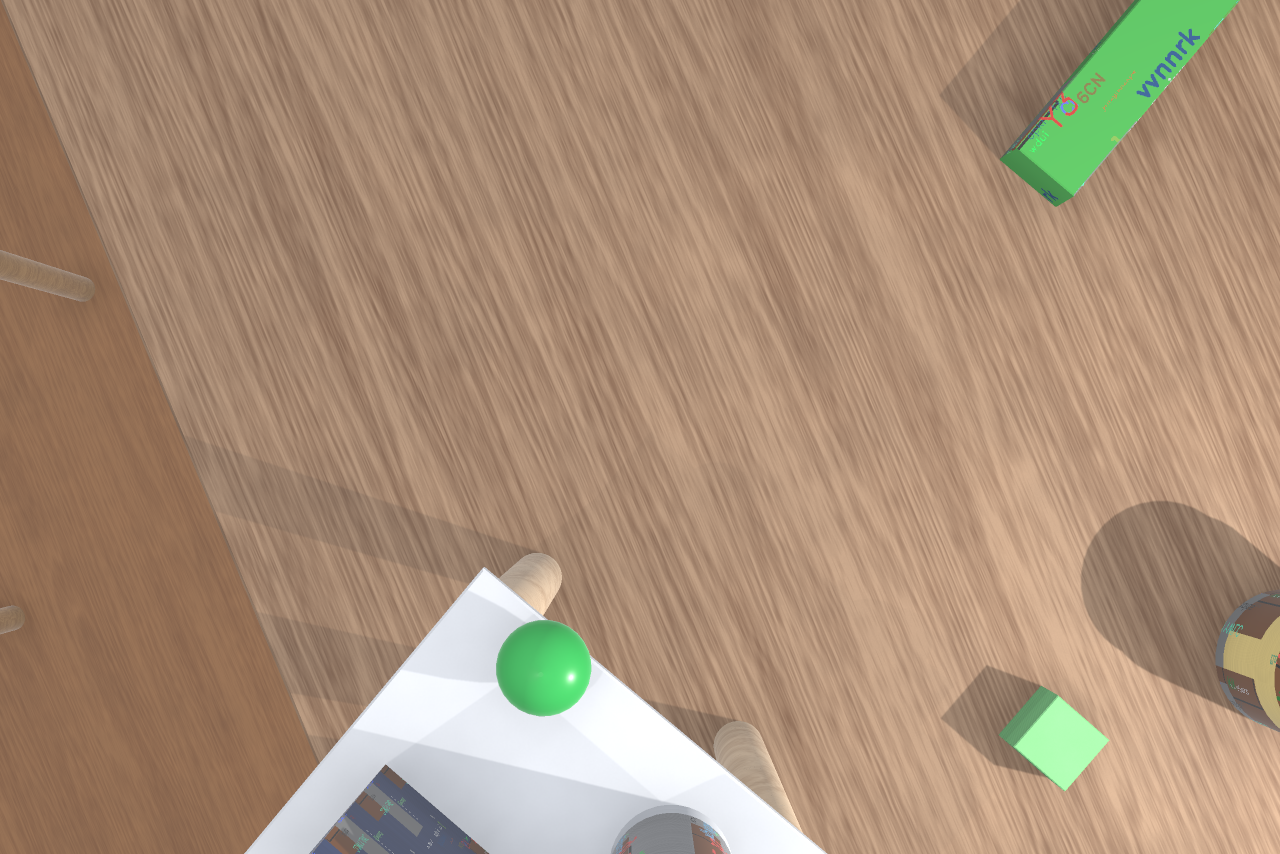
Query: Looking at this photo, would you say the block near (x=1053, y=737) is nearer to the camera than the ball near (x=543, y=668)? (yes/no)
Result: No
Query: Given the spot at (x=998, y=101) and the spot at (x=574, y=684), return the one farther from the camera.
Result: Out of the spot at (x=998, y=101) and the spot at (x=574, y=684), the one further from the camera is the spot at (x=998, y=101).
Query: How far off is the block near (x=1053, y=737) from the ball near (x=543, y=668)?
Result: The straight-line distance between the ball near (x=543, y=668) and the block near (x=1053, y=737) is 40.5 centimetres.
